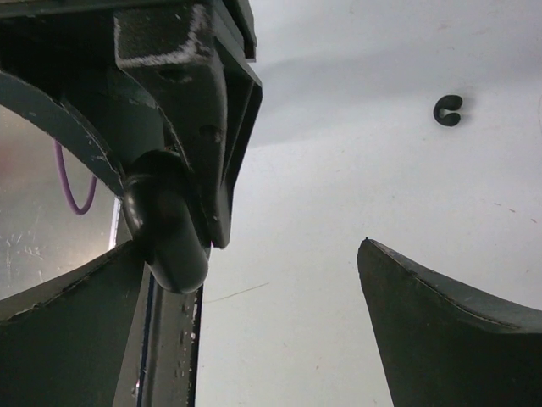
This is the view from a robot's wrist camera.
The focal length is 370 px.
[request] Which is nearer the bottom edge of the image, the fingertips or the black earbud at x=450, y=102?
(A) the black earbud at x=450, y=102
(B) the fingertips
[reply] B
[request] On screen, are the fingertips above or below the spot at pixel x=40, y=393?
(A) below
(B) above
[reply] B
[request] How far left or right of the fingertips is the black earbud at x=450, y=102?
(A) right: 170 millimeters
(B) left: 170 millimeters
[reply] A
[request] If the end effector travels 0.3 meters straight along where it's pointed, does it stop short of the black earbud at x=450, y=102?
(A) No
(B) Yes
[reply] A
